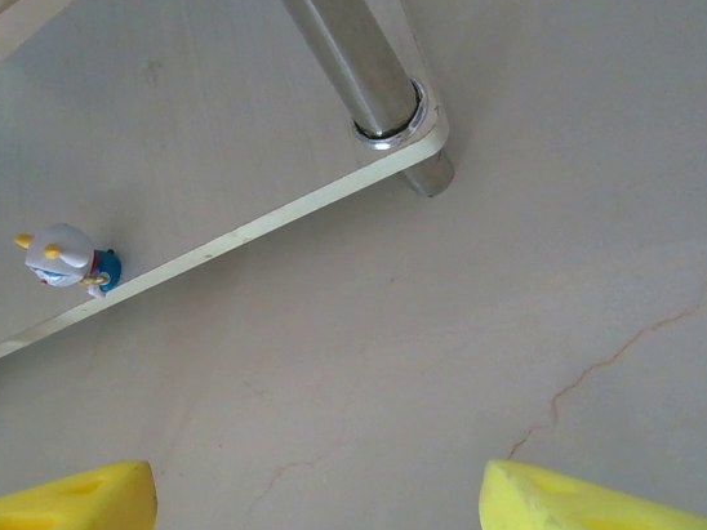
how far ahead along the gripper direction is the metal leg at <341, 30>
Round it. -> 10 cm
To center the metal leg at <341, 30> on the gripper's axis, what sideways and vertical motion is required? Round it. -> right by 1 cm; up by 8 cm
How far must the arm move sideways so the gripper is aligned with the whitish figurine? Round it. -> left by 11 cm
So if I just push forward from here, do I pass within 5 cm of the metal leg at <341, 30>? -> no
